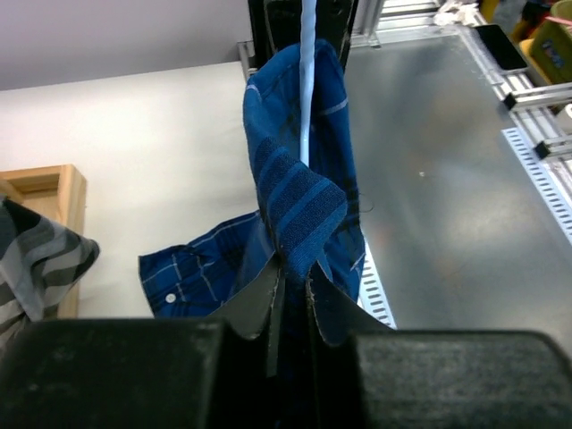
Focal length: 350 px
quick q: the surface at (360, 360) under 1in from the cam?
no

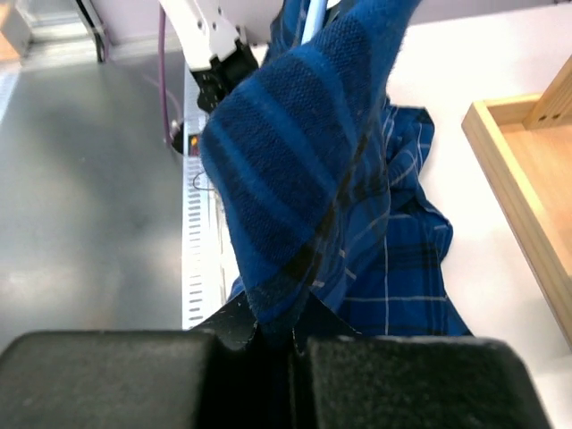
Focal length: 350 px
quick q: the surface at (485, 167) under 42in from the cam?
yes

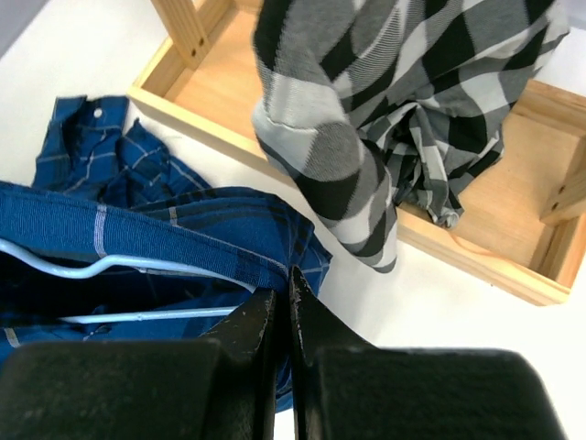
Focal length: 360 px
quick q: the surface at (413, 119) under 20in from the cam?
yes

